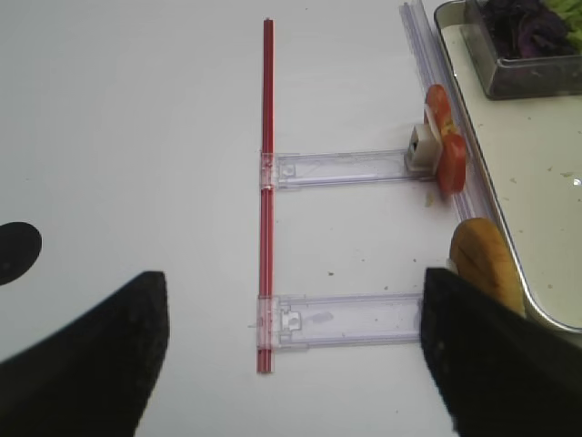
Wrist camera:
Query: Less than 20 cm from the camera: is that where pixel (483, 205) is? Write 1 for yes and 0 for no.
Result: 0
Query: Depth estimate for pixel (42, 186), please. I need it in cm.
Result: Roughly 37.4 cm
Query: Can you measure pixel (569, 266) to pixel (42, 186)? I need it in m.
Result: Roughly 0.411 m
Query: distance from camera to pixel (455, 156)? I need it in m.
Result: Roughly 0.305 m
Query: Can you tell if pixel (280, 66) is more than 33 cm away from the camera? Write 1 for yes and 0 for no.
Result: 1
